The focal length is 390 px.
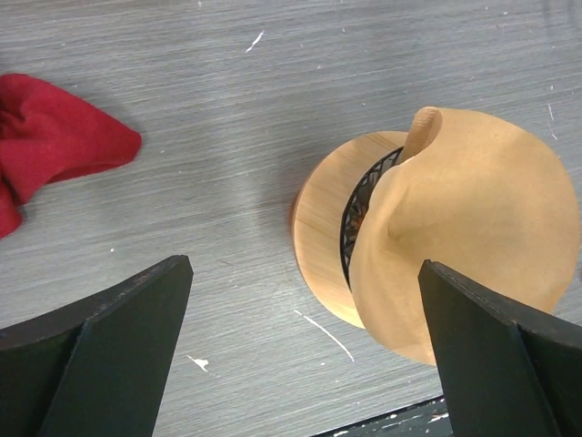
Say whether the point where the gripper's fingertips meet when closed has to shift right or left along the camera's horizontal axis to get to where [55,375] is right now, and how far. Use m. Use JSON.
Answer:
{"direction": "left", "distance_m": 0.047}

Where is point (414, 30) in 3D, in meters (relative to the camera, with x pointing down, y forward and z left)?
(-0.181, 0.373, -0.119)

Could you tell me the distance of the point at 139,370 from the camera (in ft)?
0.353

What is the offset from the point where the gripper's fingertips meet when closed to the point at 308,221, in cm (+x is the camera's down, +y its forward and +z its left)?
(-1.7, 7.4, -0.6)

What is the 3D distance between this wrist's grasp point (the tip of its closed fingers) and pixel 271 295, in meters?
0.223

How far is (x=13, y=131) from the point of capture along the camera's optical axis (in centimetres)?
30.0

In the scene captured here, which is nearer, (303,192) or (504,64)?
(303,192)

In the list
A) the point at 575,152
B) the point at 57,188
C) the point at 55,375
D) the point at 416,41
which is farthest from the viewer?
the point at 575,152

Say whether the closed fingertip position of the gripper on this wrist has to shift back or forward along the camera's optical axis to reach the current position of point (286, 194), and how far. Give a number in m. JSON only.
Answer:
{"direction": "forward", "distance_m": 0.213}

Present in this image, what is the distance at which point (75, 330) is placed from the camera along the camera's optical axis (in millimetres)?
81

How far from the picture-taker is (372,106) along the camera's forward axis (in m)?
0.370

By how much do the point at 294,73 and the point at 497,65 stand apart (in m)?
0.210

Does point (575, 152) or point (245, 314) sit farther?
point (575, 152)

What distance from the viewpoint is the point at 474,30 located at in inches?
15.03

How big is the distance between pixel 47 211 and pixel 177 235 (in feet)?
0.348

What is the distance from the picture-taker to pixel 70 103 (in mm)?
302

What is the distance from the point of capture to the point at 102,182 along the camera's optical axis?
1.111 feet

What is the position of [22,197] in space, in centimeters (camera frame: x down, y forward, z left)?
(-1.6, 31.2, 20.8)

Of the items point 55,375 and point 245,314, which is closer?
point 55,375

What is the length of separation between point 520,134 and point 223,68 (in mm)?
266

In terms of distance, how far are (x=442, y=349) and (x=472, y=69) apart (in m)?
0.351

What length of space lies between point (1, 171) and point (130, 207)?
0.301 feet

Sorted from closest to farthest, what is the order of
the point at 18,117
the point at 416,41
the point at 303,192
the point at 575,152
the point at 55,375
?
1. the point at 55,375
2. the point at 303,192
3. the point at 18,117
4. the point at 416,41
5. the point at 575,152

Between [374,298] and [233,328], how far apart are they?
0.768 feet

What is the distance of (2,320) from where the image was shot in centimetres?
33.3

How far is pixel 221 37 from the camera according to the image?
0.347m

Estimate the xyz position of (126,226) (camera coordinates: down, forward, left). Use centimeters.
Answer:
(0.7, 34.3, 14.0)
